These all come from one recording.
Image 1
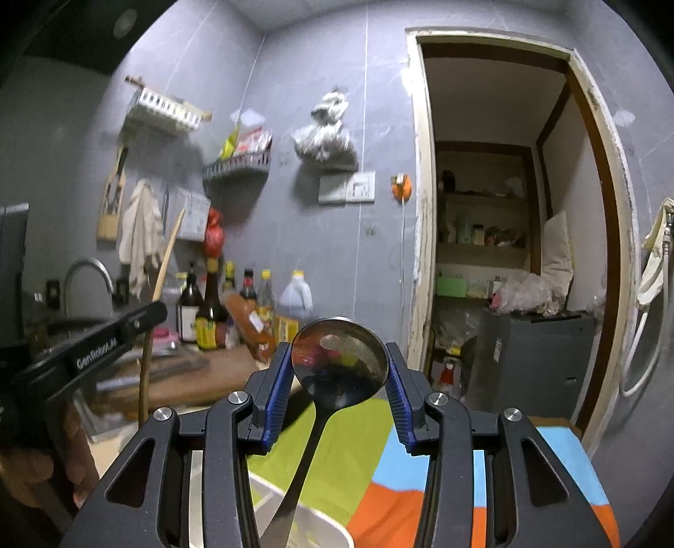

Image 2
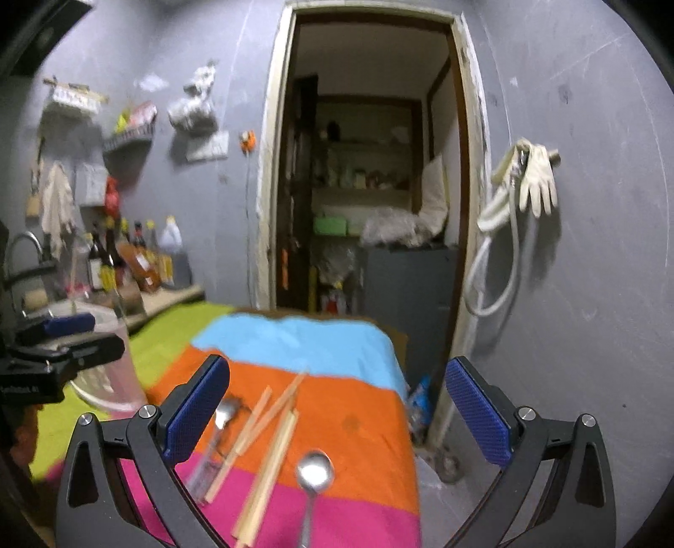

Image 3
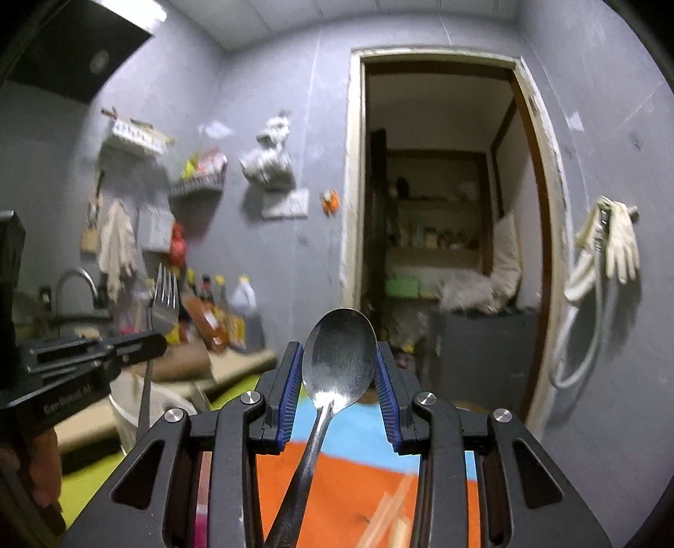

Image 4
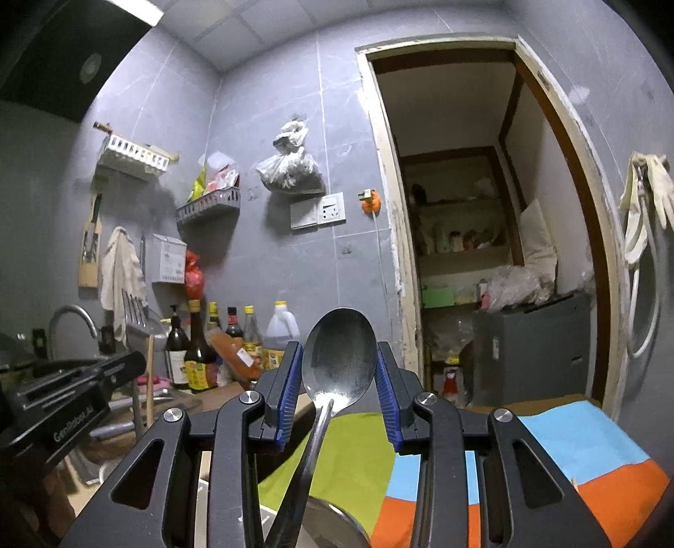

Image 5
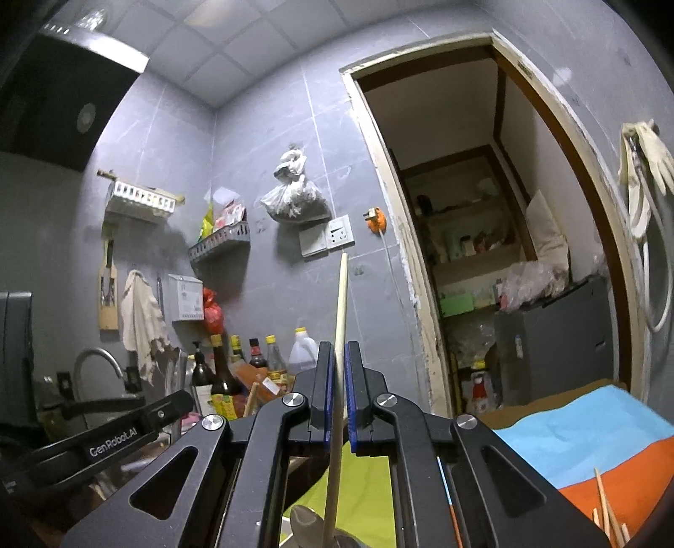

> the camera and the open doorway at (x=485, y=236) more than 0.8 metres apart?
yep
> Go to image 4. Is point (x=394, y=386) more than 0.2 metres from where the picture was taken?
nope
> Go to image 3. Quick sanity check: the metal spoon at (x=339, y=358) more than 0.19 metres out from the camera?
nope
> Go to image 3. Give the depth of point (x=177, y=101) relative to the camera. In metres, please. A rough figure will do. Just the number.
0.81
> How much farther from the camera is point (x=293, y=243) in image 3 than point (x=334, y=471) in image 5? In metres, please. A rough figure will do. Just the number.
0.75
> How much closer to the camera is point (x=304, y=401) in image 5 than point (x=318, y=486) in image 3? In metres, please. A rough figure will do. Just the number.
0.18
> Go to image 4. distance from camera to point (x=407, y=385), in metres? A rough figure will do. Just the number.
0.09
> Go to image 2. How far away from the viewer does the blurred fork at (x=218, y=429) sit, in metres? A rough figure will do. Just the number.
0.24
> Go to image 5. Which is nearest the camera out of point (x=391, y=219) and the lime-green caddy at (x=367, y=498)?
lime-green caddy at (x=367, y=498)
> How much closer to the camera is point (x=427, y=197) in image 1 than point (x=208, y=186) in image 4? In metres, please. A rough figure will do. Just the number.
0.16
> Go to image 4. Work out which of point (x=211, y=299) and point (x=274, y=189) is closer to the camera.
point (x=274, y=189)
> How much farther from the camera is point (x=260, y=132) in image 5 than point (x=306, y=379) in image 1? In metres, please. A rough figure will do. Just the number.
0.87
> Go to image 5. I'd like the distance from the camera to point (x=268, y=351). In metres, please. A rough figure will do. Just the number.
0.79
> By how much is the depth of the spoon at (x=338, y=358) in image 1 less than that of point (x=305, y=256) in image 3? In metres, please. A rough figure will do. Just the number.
0.72
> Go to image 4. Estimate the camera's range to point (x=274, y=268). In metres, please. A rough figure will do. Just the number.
0.79
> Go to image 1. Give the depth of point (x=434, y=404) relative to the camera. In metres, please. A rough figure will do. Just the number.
0.07
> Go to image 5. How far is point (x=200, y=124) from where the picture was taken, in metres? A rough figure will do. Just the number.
1.06
